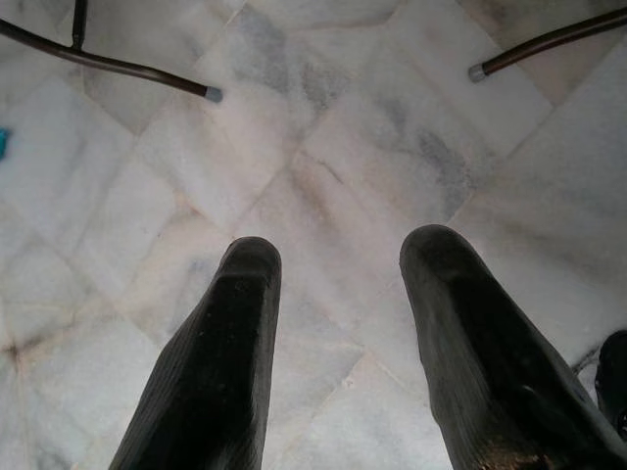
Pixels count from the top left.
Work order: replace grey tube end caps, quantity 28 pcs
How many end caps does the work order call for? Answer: The work order calls for 28 end caps.
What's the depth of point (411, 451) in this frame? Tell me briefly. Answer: Point (411, 451) has a depth from the camera of 62.6 cm.
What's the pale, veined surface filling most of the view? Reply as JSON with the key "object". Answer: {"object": "marble tiled floor"}
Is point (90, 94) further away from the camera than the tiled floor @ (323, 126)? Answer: yes
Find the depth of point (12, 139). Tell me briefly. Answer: The depth of point (12, 139) is 85.3 cm.
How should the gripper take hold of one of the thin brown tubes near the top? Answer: Close gently around the tube's straight section, away from its grey end cap, and check it's free to move before pulling.
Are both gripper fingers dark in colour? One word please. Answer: Yes
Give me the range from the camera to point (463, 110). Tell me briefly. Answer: The z-distance from the camera to point (463, 110) is 63.8 cm.
